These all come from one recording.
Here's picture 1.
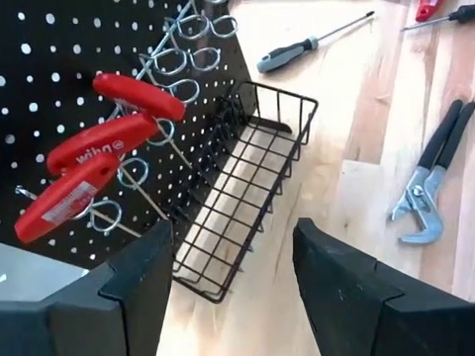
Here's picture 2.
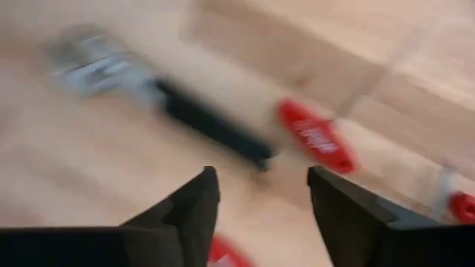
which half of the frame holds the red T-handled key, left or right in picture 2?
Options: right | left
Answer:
right
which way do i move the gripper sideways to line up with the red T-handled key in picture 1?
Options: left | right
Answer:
left
